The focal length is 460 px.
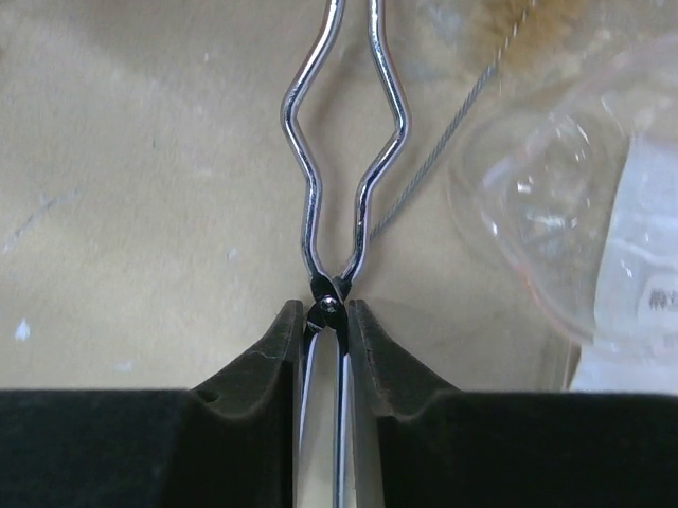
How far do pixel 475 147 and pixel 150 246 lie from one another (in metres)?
0.109

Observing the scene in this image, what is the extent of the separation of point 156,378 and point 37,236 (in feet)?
0.205

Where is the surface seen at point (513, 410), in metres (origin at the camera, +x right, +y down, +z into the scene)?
(0.013, 0.011, 0.034)

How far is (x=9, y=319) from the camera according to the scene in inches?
6.21

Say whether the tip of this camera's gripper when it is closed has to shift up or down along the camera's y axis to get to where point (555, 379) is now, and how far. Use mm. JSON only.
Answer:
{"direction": "down", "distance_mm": 27}

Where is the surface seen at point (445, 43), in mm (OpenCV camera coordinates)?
(32, -62, 137)

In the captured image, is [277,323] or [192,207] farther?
[192,207]

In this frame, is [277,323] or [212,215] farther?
[212,215]

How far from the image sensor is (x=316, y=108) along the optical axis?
0.142 meters

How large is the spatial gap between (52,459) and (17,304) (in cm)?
15.6

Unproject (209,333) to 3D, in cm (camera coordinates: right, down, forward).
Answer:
(-4.5, 2.8, 15.9)

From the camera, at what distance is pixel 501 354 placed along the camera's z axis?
0.527ft

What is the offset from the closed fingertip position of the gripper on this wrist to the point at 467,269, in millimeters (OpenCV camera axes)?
(47, -13, 4)

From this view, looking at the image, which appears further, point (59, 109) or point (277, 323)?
point (59, 109)

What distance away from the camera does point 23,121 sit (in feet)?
0.466

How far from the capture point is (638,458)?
1.24 inches

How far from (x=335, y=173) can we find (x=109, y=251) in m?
0.080

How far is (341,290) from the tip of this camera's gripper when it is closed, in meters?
0.008

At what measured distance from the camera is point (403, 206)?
0.149 meters

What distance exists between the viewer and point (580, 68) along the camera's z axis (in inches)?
5.47

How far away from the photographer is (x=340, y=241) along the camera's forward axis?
0.496 feet

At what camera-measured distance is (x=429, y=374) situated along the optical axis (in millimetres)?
86

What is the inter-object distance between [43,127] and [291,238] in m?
0.085

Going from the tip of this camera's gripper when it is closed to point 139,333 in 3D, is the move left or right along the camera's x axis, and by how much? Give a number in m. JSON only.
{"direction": "left", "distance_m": 0.066}

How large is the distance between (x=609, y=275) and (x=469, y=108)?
72mm
